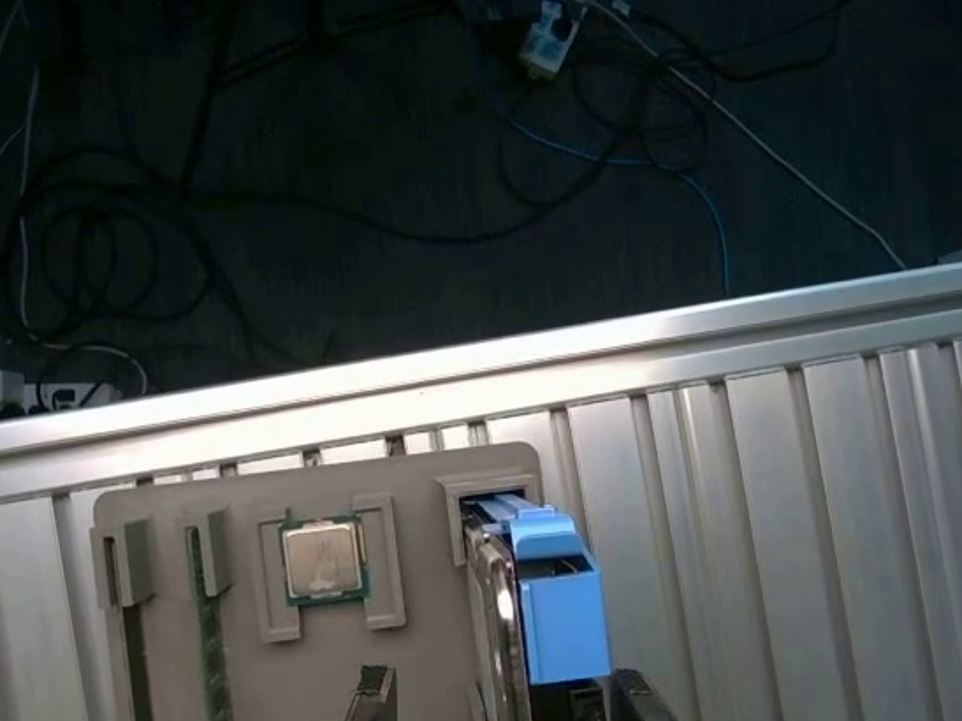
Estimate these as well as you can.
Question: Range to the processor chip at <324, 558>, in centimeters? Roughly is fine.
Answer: 31 cm.

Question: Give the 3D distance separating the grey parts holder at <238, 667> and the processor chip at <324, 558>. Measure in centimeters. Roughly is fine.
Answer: 7 cm.

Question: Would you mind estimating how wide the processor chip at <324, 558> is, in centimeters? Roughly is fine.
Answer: 3 cm.

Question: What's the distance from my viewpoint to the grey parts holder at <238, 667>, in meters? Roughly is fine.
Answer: 0.32 m.

